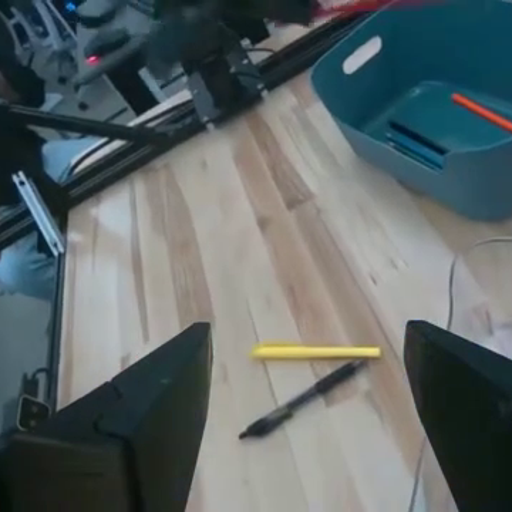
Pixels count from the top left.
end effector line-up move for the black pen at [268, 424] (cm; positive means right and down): (-0.8, 24.2)
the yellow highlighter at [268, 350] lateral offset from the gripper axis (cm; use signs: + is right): -0.8
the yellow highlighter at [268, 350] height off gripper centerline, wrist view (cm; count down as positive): 20.0
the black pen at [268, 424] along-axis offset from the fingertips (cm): 25.5
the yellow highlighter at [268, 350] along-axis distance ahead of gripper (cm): 31.8
